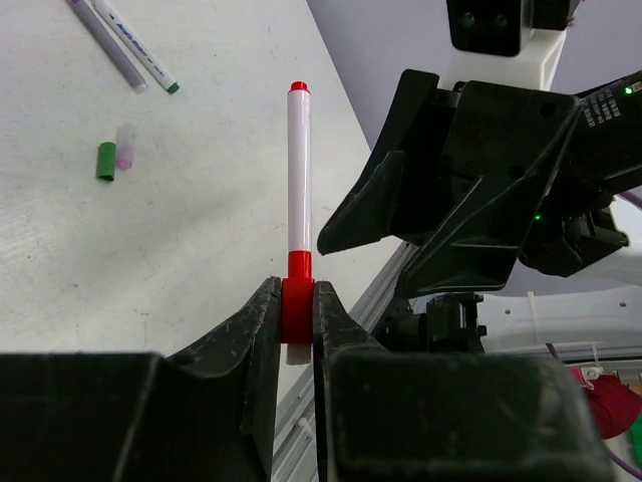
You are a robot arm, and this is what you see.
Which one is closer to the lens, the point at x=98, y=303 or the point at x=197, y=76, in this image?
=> the point at x=98, y=303
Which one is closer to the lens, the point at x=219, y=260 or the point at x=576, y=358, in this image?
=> the point at x=219, y=260
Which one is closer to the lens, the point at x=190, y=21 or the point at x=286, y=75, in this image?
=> the point at x=190, y=21
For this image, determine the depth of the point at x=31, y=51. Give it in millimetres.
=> 295 mm
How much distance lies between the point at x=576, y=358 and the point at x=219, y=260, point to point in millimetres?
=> 731 mm
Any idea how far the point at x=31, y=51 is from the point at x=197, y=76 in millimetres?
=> 164 mm
